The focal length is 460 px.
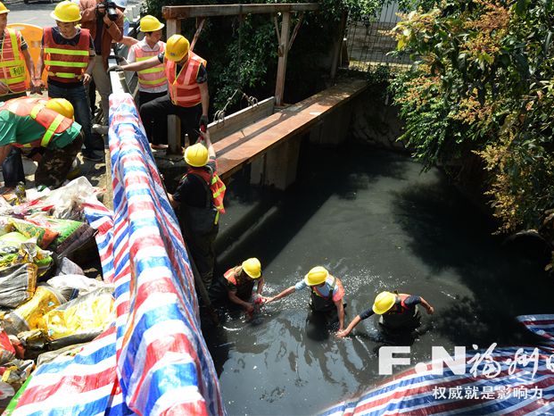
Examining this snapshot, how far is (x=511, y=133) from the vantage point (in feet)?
14.8

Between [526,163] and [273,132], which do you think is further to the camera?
[273,132]

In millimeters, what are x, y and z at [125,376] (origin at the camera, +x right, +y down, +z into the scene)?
(-577, 639, 1741)

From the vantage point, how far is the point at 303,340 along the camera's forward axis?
5.54 meters

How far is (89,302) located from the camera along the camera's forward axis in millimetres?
2813

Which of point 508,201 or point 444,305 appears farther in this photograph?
point 444,305

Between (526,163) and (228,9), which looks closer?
(526,163)

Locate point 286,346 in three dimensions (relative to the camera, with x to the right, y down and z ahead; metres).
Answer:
(0.11, 1.63, 5.43)

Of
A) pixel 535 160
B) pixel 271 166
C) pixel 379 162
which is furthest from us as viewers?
pixel 379 162

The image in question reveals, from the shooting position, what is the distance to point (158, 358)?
5.09 ft

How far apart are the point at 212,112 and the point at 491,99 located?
633 cm

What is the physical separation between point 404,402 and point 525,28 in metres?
3.25

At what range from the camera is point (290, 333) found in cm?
562

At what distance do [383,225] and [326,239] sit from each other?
122 cm

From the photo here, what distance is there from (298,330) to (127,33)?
5.52m

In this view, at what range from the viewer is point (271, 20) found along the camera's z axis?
9.04 meters

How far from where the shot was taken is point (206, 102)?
16.9 ft

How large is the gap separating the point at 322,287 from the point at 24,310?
3410 millimetres

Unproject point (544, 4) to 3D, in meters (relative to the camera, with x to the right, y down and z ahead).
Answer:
(1.89, -1.44, 3.30)

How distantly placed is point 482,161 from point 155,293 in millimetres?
6617

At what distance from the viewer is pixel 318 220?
7.95 meters

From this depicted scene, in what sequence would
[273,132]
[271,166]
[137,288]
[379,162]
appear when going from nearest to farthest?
[137,288] < [273,132] < [271,166] < [379,162]

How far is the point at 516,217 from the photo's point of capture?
4819 millimetres
